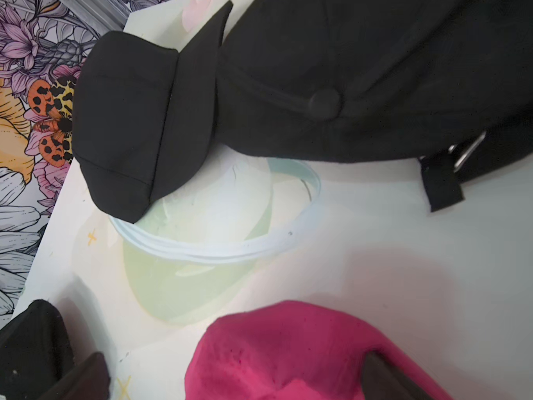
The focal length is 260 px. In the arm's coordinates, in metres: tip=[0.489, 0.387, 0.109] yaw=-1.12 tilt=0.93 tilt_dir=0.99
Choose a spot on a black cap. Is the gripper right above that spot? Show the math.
Black cap: at (145, 87)
Where the gripper would land: (255, 354)
Gap right in the image ≈ -0.131 m
Gap up in the image ≈ 0.201 m
Image right, in the arm's axes = (cos(yaw), sin(yaw)) = (cos(-1.12), sin(-1.12)) = (0.436, -0.900)
Image up, in the arm's axes = (-sin(yaw), cos(yaw)) = (0.900, 0.436)
Move = gap right × image right + gap up × image up = -0.131 × (0.436, -0.900) + 0.201 × (0.900, 0.436) = (0.124, 0.206) m
Goal = tip + move = (0.489, 0.387) + (0.124, 0.206) = (0.613, 0.593) m
Length of the move = √(0.124² + 0.206²) = 0.240 m
Lined up (within 0.02 m)? 0.240 ≥ 0.02, so no
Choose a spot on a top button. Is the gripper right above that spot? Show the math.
Top button: at (325, 101)
Where the gripper would land: (255, 354)
Gap right in the image ≈ 0.033 m
Gap up in the image ≈ 0.112 m
Image right, in the arm's axes = (cos(yaw), sin(yaw)) = (cos(-1.12), sin(-1.12)) = (0.436, -0.900)
Image up, in the arm's axes = (-sin(yaw), cos(yaw)) = (0.900, 0.436)
Move = gap right × image right + gap up × image up = 0.033 × (0.436, -0.900) + 0.112 × (0.900, 0.436) = (0.115, 0.019) m
Goal = tip + move = (0.489, 0.387) + (0.115, 0.019) = (0.604, 0.406) m
Length of the move = √(0.115² + 0.019²) = 0.117 m
Lined up (within 0.02 m)? 0.117 ≥ 0.02, so no
